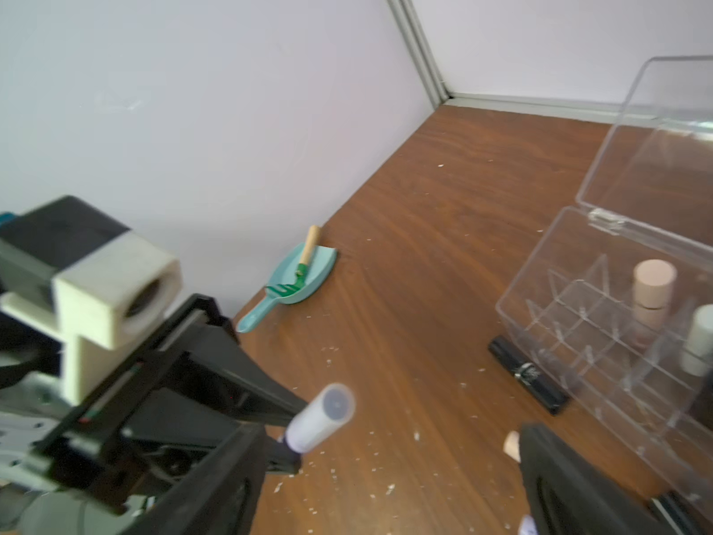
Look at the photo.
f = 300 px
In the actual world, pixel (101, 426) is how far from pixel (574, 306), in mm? It comes to 358 millimetres.
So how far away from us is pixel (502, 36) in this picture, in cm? Maybe 43.9 centimetres.
